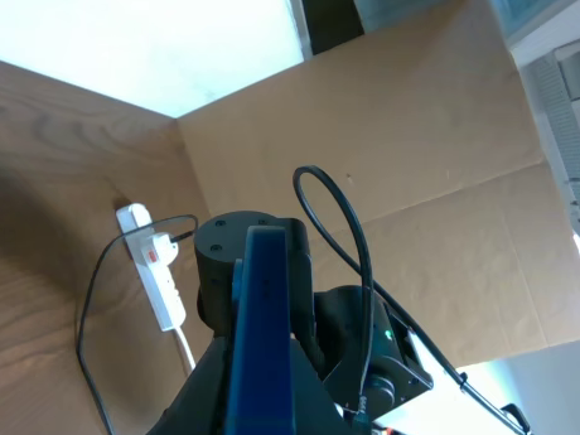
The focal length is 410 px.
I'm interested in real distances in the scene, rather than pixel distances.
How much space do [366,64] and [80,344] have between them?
0.840 m

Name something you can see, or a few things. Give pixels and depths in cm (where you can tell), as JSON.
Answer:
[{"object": "phone", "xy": [264, 320]}, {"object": "power strip", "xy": [156, 271], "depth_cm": 64.6}]

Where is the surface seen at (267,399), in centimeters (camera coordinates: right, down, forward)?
(-0.4, 2.9, 6.6)

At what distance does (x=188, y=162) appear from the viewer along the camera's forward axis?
41.78 inches

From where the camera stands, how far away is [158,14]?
1.800 ft

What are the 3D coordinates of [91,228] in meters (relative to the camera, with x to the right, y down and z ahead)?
(-0.282, 0.016, 0.561)

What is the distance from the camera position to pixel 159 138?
3.027ft

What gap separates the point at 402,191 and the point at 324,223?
200mm

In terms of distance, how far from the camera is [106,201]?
622 millimetres

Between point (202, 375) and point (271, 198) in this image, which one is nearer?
point (202, 375)

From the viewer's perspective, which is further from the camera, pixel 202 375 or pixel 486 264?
pixel 486 264

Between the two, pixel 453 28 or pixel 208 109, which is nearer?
pixel 453 28

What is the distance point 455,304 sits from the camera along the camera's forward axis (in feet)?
3.279

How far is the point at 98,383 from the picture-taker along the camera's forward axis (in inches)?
18.56

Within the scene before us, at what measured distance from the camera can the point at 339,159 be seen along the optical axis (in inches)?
39.74

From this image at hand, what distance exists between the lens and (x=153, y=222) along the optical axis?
706 millimetres

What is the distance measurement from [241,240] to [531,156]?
2.995 feet

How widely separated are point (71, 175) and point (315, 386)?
23.00 inches
